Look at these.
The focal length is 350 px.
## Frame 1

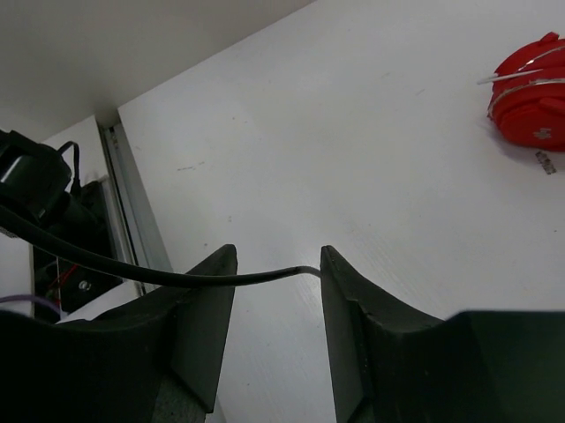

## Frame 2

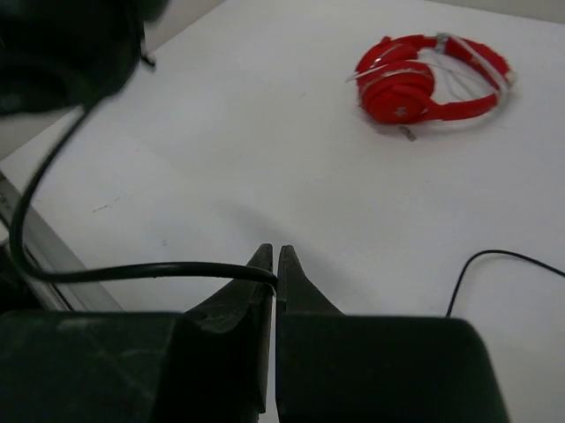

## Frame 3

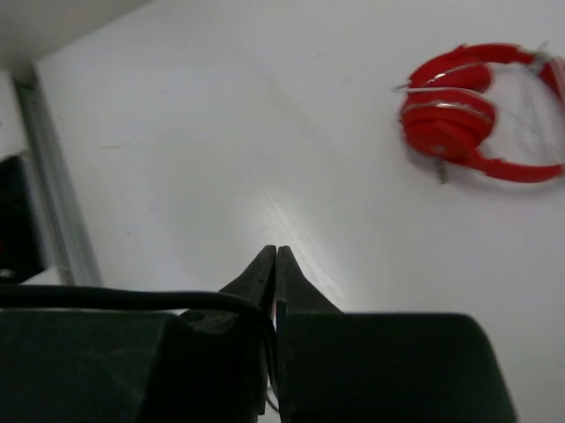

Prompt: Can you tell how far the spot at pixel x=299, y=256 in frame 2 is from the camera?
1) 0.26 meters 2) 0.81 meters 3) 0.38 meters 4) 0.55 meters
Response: 3) 0.38 meters

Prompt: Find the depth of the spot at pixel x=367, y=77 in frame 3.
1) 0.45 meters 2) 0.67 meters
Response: 1) 0.45 meters

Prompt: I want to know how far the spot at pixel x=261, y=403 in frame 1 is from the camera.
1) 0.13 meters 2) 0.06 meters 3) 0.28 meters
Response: 3) 0.28 meters

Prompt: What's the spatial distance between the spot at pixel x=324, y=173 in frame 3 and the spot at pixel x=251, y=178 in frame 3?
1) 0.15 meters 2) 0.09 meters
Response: 2) 0.09 meters

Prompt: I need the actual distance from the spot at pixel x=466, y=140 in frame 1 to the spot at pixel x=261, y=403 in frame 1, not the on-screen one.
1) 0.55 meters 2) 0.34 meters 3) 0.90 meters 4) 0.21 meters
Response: 2) 0.34 meters

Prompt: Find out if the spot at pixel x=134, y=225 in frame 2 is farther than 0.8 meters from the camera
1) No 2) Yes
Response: 1) No

